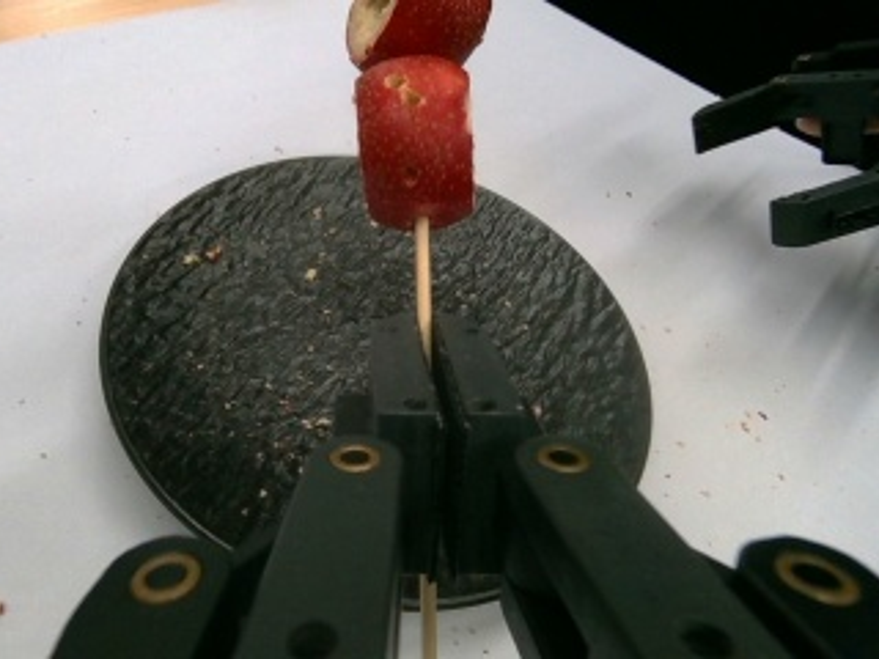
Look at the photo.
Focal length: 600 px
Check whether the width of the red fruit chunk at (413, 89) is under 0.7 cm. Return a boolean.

False

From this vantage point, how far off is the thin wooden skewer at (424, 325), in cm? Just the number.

10.5

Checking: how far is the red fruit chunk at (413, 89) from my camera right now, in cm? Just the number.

9.6

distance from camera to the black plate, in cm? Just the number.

24.8

